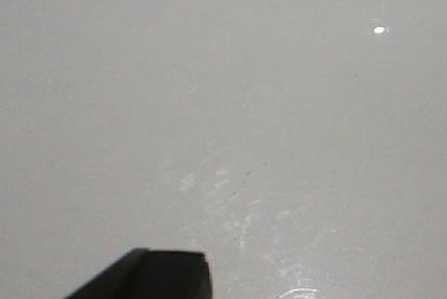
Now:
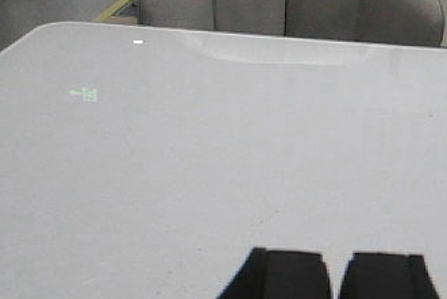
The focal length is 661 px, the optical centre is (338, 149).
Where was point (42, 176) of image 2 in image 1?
out of view
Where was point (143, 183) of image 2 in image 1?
[100, 166]
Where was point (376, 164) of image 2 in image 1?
[349, 66]
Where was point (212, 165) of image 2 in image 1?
[169, 118]
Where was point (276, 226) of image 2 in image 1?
[256, 193]
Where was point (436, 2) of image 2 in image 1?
out of view
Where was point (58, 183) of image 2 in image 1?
[8, 191]
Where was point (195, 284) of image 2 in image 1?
out of view
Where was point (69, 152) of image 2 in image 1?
[8, 140]
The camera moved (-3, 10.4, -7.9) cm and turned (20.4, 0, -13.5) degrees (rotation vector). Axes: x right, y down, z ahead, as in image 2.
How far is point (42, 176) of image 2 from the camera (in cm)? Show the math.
Same point in image 1: out of view, so can't triangulate
Depth ≈ 50.1 cm
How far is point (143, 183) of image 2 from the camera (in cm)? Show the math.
Same point in image 1: (100, 166)
Lens distortion: small
With the camera's turn undone = (100, 166) rotated by (-20.4, 0, 13.5) degrees = (60, 350)
Parallax in y = 350 - 183 = 167 px
Pixels from centre = 350 - 149 = 201 px
Depth = (focal length * move down - pixels from centre * move ahead) / parallax = (661 * 10.4 - 201 * (-7.9)) / 167 = (6874.4 - (-1587.9)) / 167 = 8462.3 / 167 = 50.7 cm
